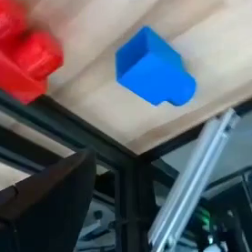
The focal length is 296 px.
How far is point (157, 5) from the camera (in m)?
0.192
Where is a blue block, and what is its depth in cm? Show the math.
Pixel: (154, 80)
Endpoints: (124, 44), (184, 104)
Span in pixels = √((184 - 124)² + (104 - 44)²) = 85 px
True span ≈ 6.1 cm
Distance from the camera = focal length · true span / span in pixels = 296 · 6.1 / 85 = 21.2 cm
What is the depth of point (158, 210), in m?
0.271
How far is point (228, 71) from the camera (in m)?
0.242
